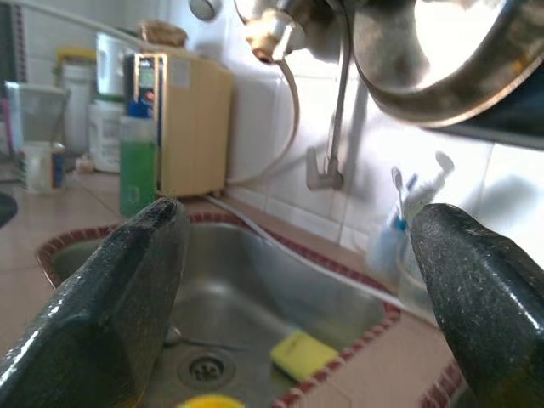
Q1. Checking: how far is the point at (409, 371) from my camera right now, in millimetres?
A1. 316 mm.

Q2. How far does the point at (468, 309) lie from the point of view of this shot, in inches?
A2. 3 in.

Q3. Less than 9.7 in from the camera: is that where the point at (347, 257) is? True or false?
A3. False.

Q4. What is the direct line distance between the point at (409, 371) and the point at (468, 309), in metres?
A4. 0.29 m.

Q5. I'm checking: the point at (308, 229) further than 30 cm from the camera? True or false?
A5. True.

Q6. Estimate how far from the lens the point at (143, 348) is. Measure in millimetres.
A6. 68 mm.

